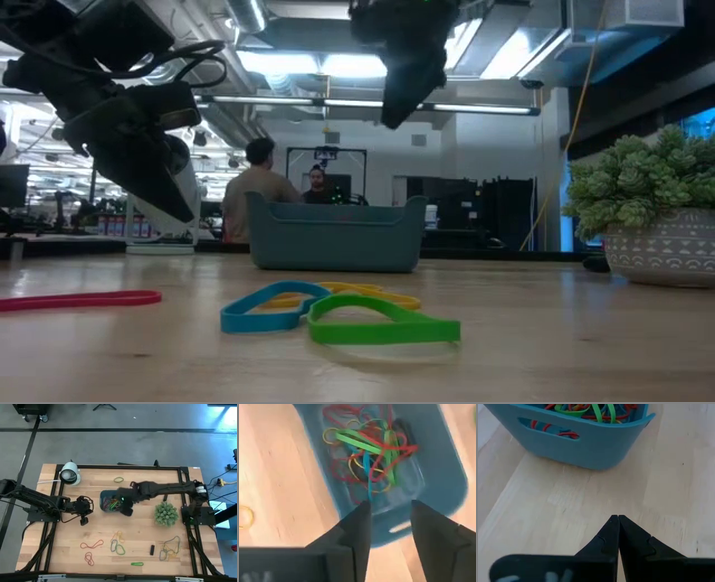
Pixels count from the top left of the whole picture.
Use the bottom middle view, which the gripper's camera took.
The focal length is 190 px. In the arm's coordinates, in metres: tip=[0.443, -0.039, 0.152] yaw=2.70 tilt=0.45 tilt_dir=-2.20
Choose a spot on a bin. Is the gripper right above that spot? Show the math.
Bin: at (440, 462)
Going straight down, the gripper lands at: (366, 502)
Offset right in the picture ~ 0.085 m
Offset up in the picture ~ 0.049 m
Picture right, in the arm's axes = (cos(yaw), sin(yaw)) = (cos(2.70), sin(2.70)) = (-0.904, 0.427)
Picture up, in the arm's axes = (-sin(yaw), cos(yaw)) = (-0.427, -0.904)
Move = offset right * picture right + offset up * picture up = 0.085 * (-0.904, 0.427) + 0.049 * (-0.427, -0.904) = (-0.098, -0.008) m
Goal = tip + move = (0.443, -0.039) + (-0.098, -0.008) = (0.345, -0.047) m
Length of the move = sqrt((-0.098)**2 + (-0.008)**2) = 0.098 m
Lined up (within 0.02 m)? 0.098 >= 0.02, so no
